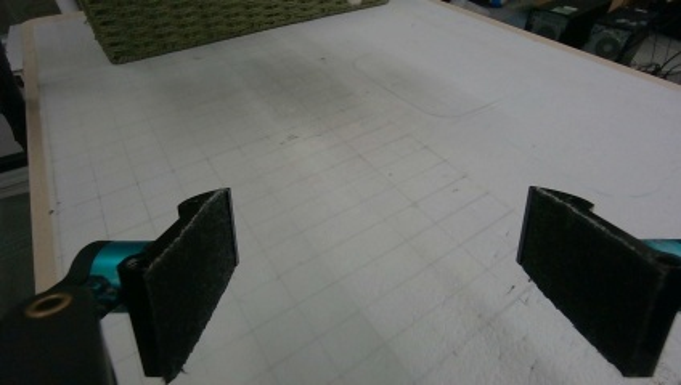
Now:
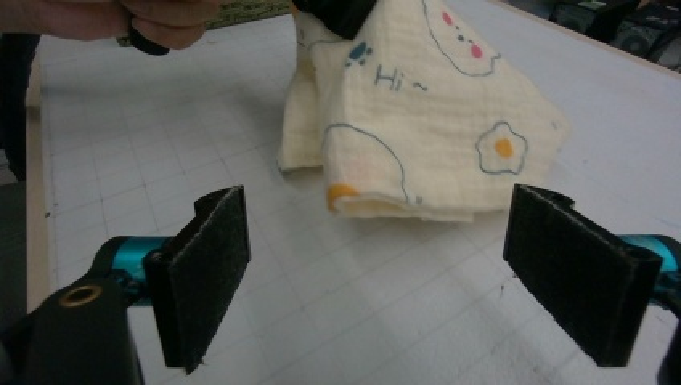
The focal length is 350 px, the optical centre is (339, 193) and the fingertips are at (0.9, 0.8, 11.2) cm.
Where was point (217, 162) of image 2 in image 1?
[203, 162]
